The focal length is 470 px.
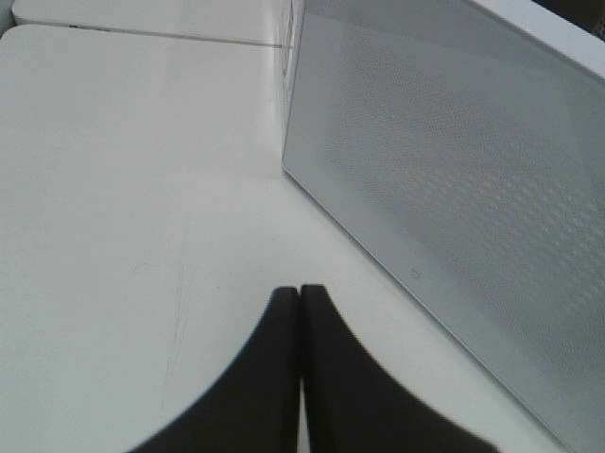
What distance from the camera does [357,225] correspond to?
1.434 feet

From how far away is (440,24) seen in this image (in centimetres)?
26.8

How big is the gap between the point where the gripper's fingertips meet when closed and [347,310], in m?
0.30

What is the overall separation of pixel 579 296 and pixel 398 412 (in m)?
0.26

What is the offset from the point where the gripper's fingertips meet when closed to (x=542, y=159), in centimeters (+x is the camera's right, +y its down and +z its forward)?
(13.2, -5.7, 13.7)

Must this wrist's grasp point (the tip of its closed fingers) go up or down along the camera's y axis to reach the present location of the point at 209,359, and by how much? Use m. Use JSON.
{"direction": "down", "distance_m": 0.091}

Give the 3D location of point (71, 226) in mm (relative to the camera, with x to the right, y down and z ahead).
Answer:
(-212, 19, 434)

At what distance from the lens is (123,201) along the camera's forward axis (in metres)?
0.46

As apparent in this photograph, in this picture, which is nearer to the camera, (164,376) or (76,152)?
(164,376)

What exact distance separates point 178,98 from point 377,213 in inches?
11.69

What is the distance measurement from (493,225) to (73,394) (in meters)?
0.32

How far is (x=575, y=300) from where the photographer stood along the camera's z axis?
0.28 metres

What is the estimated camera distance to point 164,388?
0.36 m

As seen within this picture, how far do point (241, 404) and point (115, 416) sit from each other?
32.3cm

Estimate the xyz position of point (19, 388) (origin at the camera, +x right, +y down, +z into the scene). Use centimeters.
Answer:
(-20.6, 13.4, 34.5)

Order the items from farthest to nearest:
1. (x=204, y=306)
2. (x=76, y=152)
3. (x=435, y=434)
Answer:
(x=76, y=152)
(x=204, y=306)
(x=435, y=434)

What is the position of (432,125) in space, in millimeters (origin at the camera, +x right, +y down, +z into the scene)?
(87, -53, 308)

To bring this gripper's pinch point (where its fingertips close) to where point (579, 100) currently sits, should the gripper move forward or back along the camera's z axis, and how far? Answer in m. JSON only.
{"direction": "forward", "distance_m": 0.107}

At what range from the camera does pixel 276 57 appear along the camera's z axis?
2.083 feet

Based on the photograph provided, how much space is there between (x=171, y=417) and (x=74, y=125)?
13.00 inches

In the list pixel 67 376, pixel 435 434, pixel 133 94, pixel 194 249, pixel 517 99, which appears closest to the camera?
pixel 435 434

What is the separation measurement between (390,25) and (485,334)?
243 millimetres

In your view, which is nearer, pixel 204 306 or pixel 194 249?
pixel 204 306

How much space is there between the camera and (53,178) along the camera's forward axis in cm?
46.4

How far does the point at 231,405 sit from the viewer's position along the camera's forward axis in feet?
0.23

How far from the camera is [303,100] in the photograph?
0.41m

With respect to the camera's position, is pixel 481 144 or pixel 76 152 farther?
pixel 76 152
